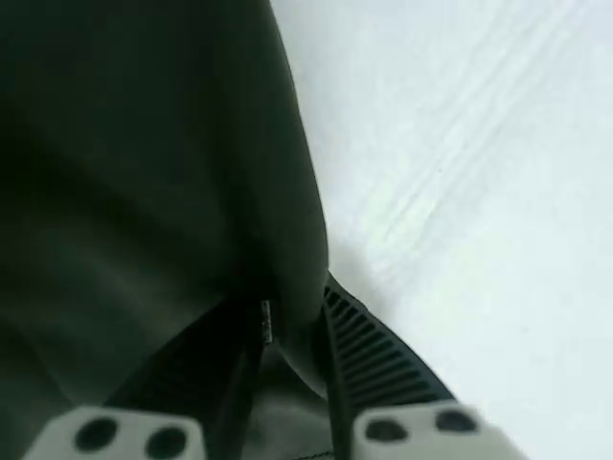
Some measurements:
**For this image, determine the depth of the spot at <444, 37>. [mm] Return JSON.**
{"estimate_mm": 126}

**Guess how far the spot at <365, 56> is from the lens. [mm] Return JSON.**
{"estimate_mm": 127}

**Determine whether the spot at <288, 91> is positioned farther from the camera than the spot at <578, 248>. Return JSON.**
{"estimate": false}

**Tell me the distance from the viewpoint to the spot at <129, 285>. [mm] Return JSON.**
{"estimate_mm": 142}

**Roughly how far is the spot at <50, 362> from the spot at <129, 285> in the actual scene in mm? Return JSON.**
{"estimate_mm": 44}

**What depth does the camera see the spot at <36, 248> at in mm? Return JSON.**
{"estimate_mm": 134}

